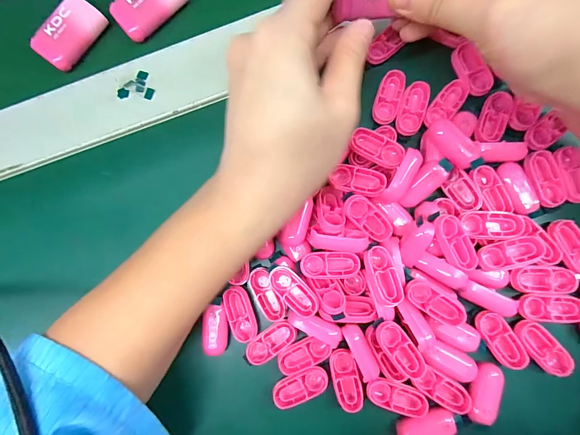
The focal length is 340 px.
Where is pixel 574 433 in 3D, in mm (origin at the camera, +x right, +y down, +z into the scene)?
(163, 123, 197)

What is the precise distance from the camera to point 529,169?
20.7 centimetres

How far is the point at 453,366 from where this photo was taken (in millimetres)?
195

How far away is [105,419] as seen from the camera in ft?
0.48

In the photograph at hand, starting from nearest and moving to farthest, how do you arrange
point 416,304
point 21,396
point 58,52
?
point 21,396, point 416,304, point 58,52

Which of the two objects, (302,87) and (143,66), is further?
(143,66)

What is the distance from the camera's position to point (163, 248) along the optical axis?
0.16 meters

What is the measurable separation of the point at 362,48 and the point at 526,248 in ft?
0.47

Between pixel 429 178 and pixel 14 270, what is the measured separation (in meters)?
0.38

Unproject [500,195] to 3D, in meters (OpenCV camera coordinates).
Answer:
(0.126, -0.013, 0.205)

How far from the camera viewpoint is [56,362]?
0.15 meters

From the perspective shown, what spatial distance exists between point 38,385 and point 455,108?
26.5cm

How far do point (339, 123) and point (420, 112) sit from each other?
0.08 m

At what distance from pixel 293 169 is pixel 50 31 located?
0.730 feet

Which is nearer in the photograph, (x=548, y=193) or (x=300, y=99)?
(x=300, y=99)

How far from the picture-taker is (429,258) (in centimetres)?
20.0

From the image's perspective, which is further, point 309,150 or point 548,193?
point 548,193

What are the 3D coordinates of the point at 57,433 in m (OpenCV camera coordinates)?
(-0.094, 0.087, 0.134)

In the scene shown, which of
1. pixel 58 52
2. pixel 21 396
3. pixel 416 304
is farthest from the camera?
pixel 58 52

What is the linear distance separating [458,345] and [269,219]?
0.439 feet

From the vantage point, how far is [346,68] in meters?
0.16

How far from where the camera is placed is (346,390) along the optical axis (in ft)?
0.67

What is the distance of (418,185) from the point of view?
0.657 feet
